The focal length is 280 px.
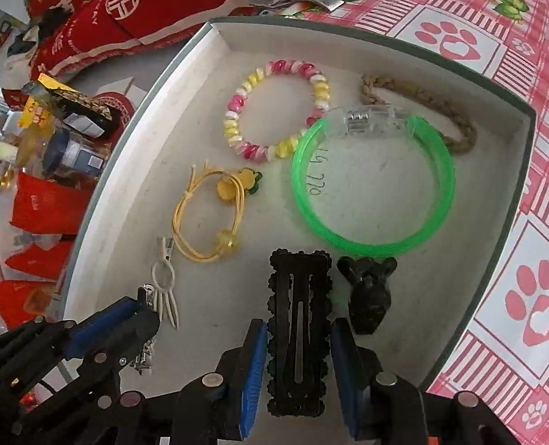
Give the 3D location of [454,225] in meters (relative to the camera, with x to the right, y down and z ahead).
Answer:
(0.084, -0.001, 0.110)

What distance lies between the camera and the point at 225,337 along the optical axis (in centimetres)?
13.9

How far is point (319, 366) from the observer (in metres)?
0.113

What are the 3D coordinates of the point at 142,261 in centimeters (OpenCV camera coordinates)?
(-9.0, 2.4, 17.2)

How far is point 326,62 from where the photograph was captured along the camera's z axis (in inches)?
5.79

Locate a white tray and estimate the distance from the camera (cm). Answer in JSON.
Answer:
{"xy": [506, 167], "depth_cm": 9.5}

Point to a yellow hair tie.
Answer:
(209, 216)

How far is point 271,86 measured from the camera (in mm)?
159

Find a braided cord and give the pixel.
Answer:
[421, 100]

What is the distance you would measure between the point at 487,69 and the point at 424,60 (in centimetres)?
6.7

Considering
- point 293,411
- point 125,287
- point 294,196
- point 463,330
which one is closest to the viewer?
point 463,330

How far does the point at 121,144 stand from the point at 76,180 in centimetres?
43.7

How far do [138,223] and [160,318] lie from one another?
0.069m

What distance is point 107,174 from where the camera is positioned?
160mm

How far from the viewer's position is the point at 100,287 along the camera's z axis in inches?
7.30

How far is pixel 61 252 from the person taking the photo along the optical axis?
0.332 m

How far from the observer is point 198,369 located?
141 millimetres

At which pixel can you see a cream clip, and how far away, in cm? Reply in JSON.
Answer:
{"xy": [165, 284], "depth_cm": 15.7}

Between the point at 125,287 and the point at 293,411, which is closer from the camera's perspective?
the point at 293,411

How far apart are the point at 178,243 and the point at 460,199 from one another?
15.1 cm

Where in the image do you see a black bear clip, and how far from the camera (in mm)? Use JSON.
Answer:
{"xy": [367, 293], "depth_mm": 108}

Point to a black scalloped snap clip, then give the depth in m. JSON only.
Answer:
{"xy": [300, 333], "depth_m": 0.118}
